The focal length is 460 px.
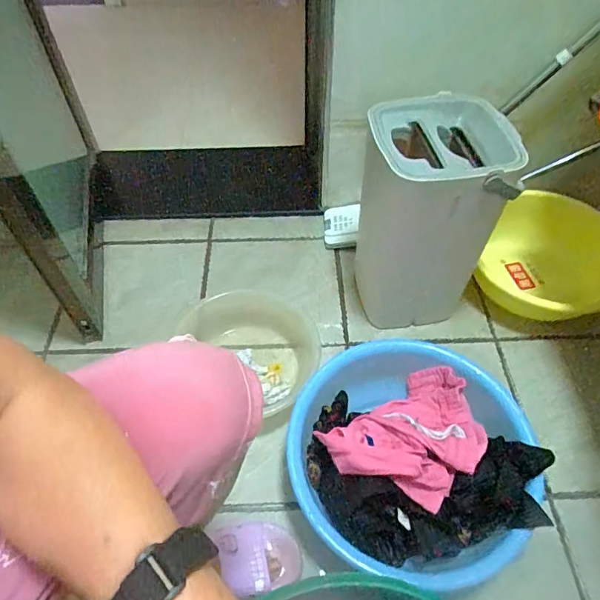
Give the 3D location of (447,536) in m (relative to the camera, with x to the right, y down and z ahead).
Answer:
(0.204, 0.328, 0.641)

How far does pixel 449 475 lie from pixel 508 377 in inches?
12.93

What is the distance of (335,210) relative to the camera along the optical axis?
108.7 centimetres

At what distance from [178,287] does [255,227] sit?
23.3cm

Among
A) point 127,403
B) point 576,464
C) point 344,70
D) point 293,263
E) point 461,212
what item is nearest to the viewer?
point 127,403

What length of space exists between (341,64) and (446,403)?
64.5 cm

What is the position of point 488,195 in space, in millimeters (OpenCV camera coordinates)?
(271, -150, 665)

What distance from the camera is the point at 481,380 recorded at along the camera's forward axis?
772 mm

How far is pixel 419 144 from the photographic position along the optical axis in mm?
745

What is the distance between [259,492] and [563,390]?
0.596m

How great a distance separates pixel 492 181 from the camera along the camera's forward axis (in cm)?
63.1

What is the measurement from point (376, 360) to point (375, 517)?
0.792ft

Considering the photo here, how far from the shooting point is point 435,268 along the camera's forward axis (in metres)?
0.831

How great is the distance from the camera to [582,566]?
0.684 metres

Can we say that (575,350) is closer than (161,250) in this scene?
Yes

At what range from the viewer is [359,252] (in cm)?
97.5

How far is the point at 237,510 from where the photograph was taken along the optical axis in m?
0.725

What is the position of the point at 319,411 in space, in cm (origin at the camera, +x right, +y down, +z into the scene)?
(3.2, 18.1, 75.0)

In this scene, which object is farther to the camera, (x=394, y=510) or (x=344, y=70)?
(x=344, y=70)

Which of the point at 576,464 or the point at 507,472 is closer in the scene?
the point at 507,472

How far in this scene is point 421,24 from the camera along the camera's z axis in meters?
0.840

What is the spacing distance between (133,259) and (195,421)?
2.559 ft

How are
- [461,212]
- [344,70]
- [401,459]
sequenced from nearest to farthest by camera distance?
1. [401,459]
2. [461,212]
3. [344,70]
